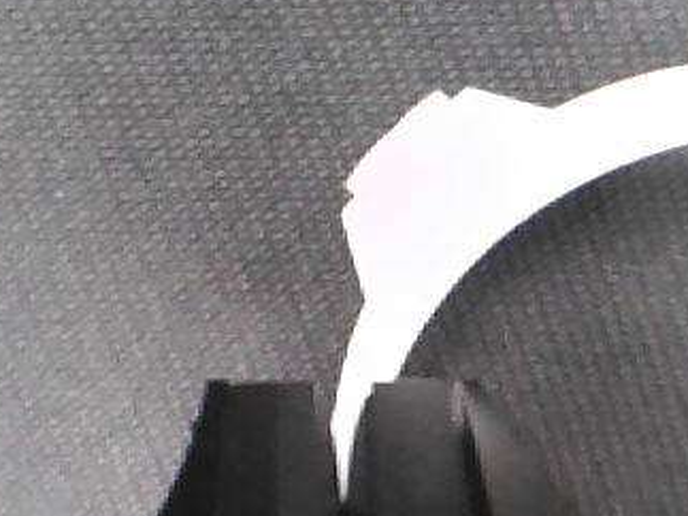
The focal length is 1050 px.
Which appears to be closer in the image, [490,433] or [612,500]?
[490,433]

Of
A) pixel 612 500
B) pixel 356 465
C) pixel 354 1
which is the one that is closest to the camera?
pixel 356 465

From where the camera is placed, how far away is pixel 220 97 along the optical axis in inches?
5.71

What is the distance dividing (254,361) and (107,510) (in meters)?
0.03

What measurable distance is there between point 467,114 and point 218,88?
0.03m

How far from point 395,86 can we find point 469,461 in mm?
62

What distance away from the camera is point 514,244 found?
0.500 feet

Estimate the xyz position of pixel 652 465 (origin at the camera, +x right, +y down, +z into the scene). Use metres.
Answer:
(0.045, 0.030, 0.160)

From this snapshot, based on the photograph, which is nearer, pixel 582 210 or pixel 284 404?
pixel 284 404

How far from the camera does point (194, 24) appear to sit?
14.2 centimetres

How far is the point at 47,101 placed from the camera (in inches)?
5.82

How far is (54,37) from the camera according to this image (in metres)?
0.14

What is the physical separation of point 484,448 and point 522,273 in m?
0.06

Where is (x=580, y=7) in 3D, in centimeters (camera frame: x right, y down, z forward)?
(3.1, -3.3, 13.9)

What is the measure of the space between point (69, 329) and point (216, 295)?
2.3cm

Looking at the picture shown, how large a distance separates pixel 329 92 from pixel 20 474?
77 millimetres

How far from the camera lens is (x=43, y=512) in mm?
168

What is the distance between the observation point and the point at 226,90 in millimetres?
145

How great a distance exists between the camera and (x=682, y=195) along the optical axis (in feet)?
0.48

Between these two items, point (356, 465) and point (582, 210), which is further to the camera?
point (582, 210)

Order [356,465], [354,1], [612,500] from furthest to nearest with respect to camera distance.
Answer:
[612,500]
[354,1]
[356,465]

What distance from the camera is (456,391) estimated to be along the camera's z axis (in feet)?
0.36

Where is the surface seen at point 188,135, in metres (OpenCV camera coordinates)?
(-0.022, -0.017, 0.147)
